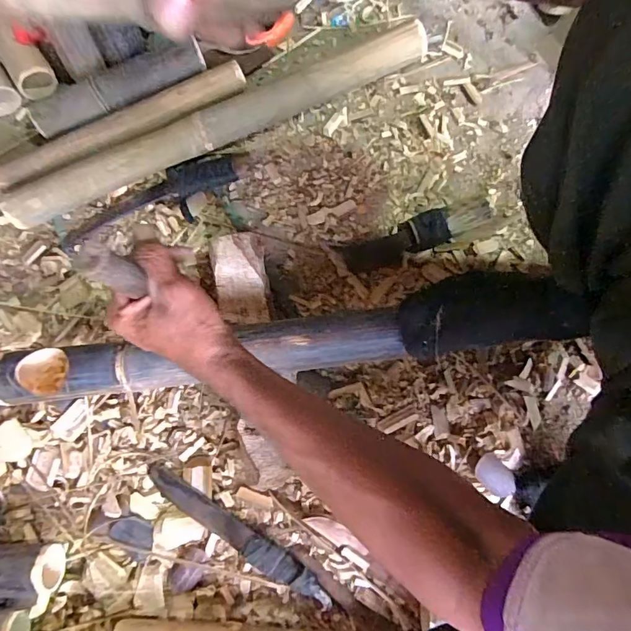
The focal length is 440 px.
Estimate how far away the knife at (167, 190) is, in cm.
65.4
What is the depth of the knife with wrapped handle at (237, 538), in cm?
57.5
